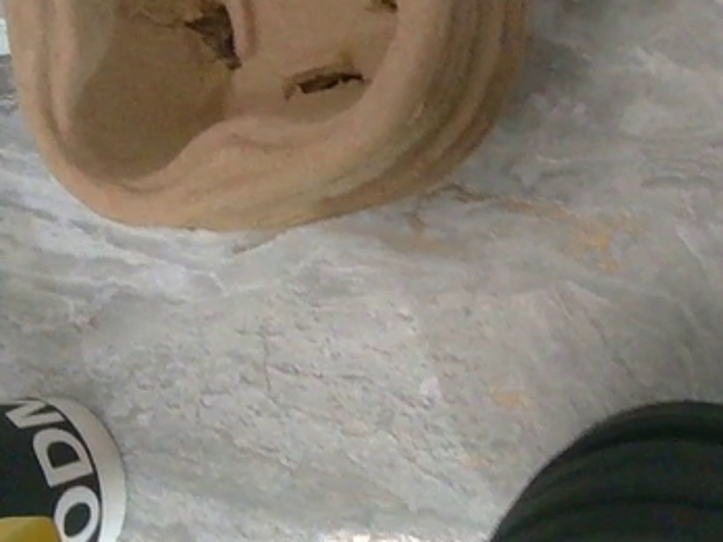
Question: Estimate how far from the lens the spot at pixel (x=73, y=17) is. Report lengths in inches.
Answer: 7.1 inches

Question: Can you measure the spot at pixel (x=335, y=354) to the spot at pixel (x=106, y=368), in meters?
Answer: 0.092 meters

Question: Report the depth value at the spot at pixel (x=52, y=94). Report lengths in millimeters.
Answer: 183 millimeters

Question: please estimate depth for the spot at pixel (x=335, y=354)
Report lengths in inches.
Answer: 9.6 inches

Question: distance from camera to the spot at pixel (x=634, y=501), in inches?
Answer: 5.4 inches

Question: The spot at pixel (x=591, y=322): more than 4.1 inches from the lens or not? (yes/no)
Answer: yes

